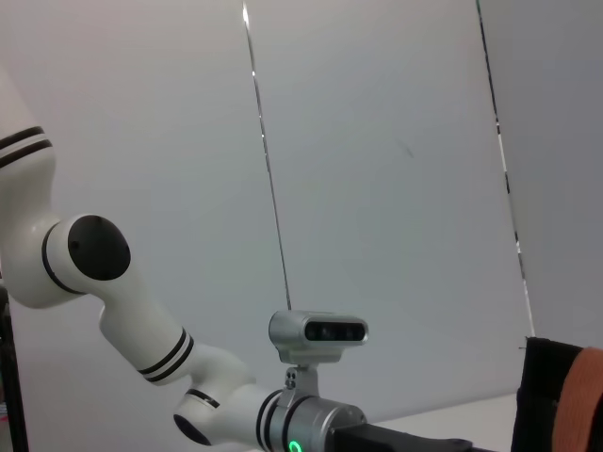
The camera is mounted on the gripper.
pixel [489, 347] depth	1.016 metres
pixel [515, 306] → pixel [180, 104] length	0.679 metres
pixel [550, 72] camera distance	0.877 metres
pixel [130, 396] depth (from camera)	0.905 metres
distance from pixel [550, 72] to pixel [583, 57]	0.068 metres
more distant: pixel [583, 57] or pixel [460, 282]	pixel [460, 282]
